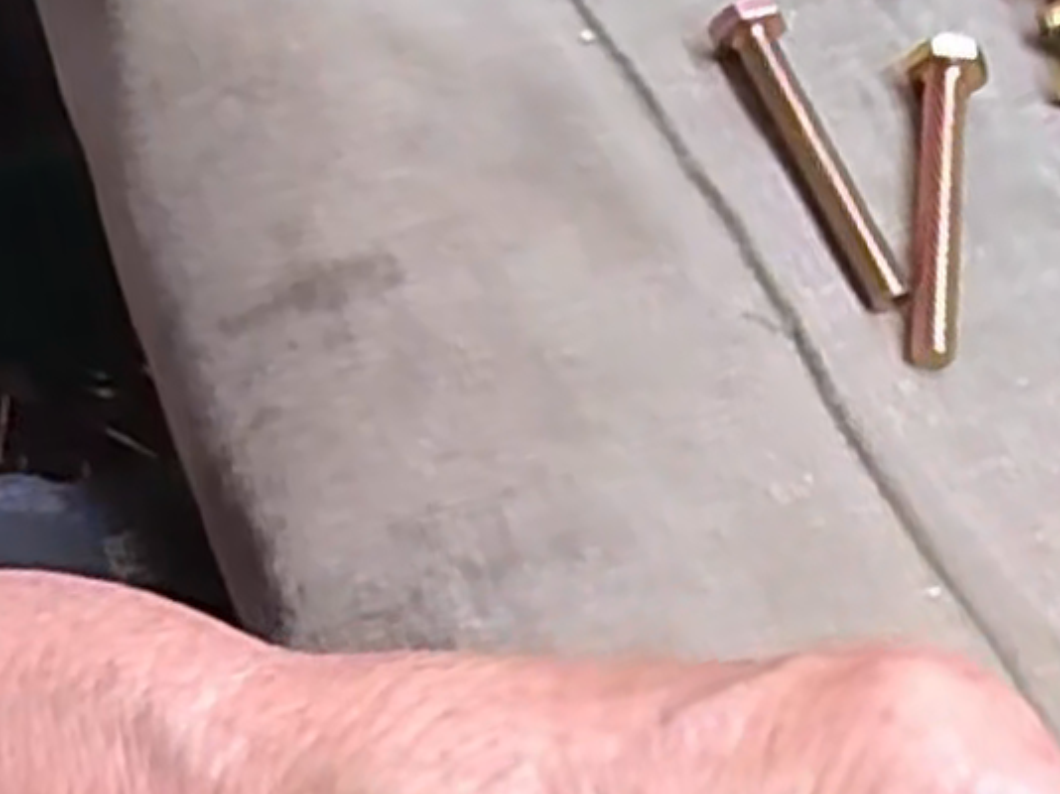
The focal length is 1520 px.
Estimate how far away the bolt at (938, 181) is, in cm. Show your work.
Opposite edges: (942, 32), (942, 370)
Real size ≈ 6.0 cm
Size in pixels = 370 - 32 = 338 px
Distance = focal length × real size / size in pixels = 1520 × 6.0 / 338 = 27.0 cm
